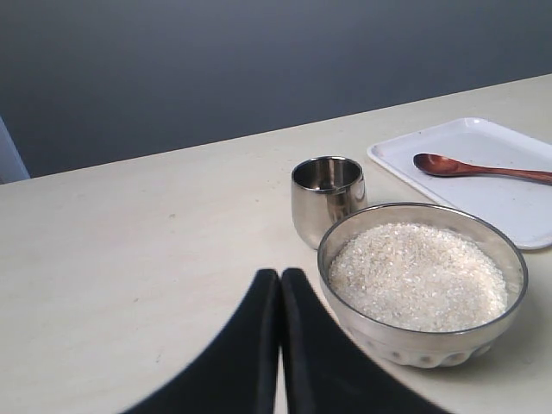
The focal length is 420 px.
Pixel (448, 173) is less than 0.7 meters from camera, true?
Answer:
yes
Depth of pixel (541, 277) from the viewer? No need to be exact.
Answer:
about 0.38 meters
please estimate depth for pixel (350, 135)
No need to be exact.
Answer:
about 0.69 meters
In this picture, how far from the camera is pixel (218, 272)? No need to be exact.
Answer:
about 0.43 meters
How far away does pixel (177, 132) sit from the point where this was shot? No need to be exact.
Answer:
about 0.95 meters
From pixel (402, 222), how far is pixel (177, 132)? No need to be exact.
Answer:
about 0.67 meters
